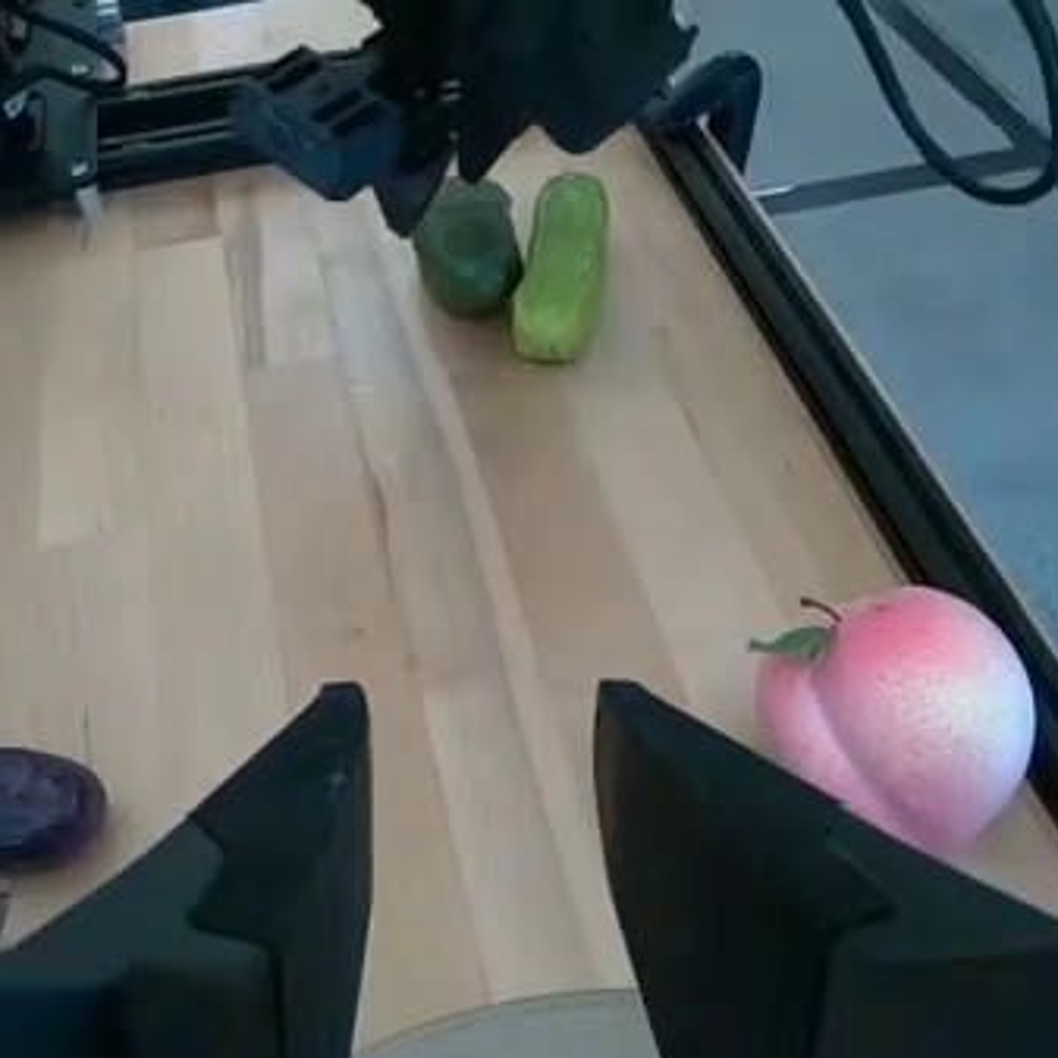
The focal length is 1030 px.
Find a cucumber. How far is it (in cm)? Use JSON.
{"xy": [563, 293], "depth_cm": 45.2}
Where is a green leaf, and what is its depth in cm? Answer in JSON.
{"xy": [798, 642], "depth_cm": 31.6}
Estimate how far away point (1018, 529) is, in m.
1.355
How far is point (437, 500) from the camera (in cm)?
42.9
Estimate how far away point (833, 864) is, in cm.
6.6
